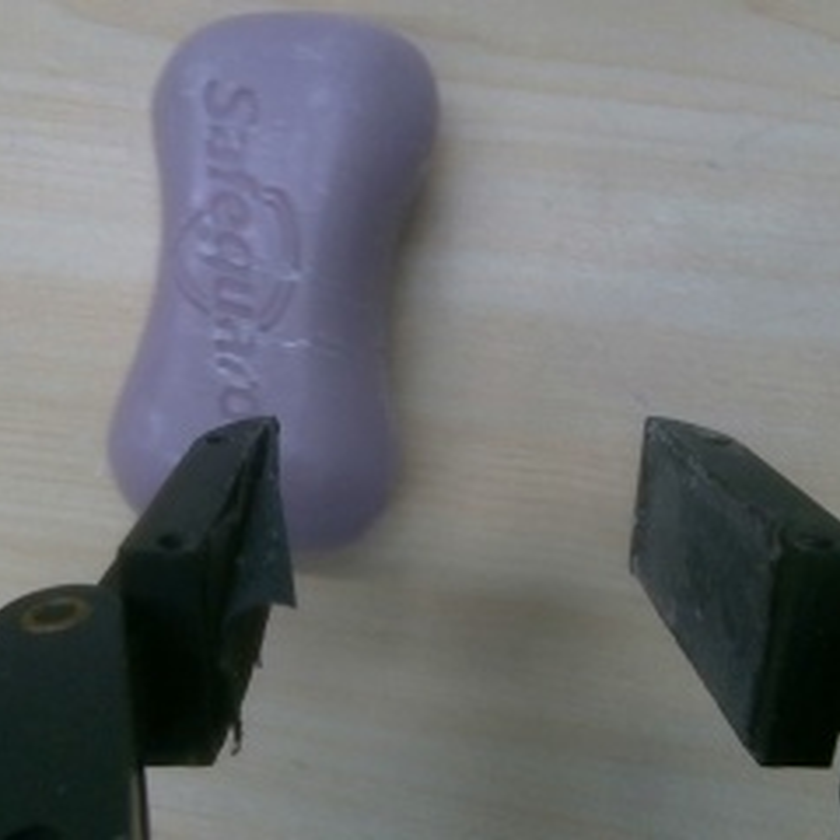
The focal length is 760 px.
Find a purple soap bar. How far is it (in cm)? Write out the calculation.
Position in the image: (292, 106)
Edge pixels: (162, 261), (388, 290)
Size in pixels = √((388 − 162)² + (290 − 261)²) = 228 px
Real size ≈ 3.9 cm
Distance = focal length × real size / size in pixels = 760 × 3.9 / 228 = 13.0 cm
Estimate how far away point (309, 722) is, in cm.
15.4
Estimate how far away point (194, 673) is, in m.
0.070
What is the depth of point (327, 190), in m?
0.125
